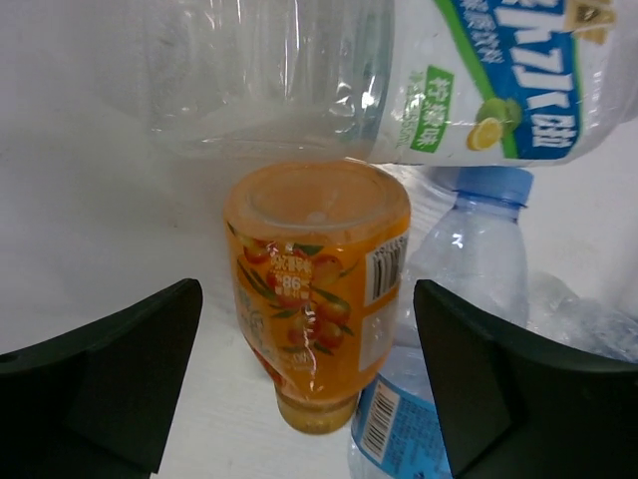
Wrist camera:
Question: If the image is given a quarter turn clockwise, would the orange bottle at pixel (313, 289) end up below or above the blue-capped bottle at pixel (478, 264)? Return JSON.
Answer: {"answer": "above"}

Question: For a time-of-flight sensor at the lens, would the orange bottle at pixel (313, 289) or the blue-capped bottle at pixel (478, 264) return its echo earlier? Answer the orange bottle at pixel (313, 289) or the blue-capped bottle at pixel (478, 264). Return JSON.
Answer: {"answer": "the orange bottle"}

